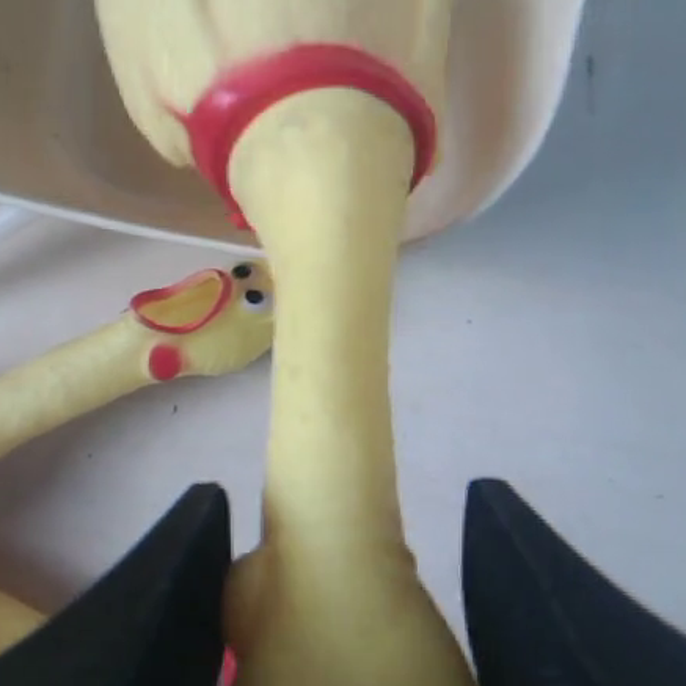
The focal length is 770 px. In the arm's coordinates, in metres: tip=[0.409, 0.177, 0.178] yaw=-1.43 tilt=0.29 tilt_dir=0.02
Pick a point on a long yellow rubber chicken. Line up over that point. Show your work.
Long yellow rubber chicken: pixel (299, 96)
Spot straight below the gripper: (344, 536)
Error right in the picture ≈ -0.008 m
Error up in the picture ≈ 0.071 m
Picture right, in the arm's axes = (cos(yaw), sin(yaw)) = (cos(-1.43), sin(-1.43)) = (0.140, -0.990)
Picture up, in the arm's axes = (-sin(yaw), cos(yaw)) = (0.990, 0.140)
Move = error right × picture right + error up × picture up = -0.008 × (0.140, -0.990) + 0.071 × (0.990, 0.140) = (0.069, 0.018) m
Goal = tip + move = (0.409, 0.177) + (0.069, 0.018) = (0.478, 0.195) m
Distance to move = √(0.069² + 0.018²) = 0.071 m
Lined up before moving (within 0.02 m)? 0.071 ≥ 0.02, so no
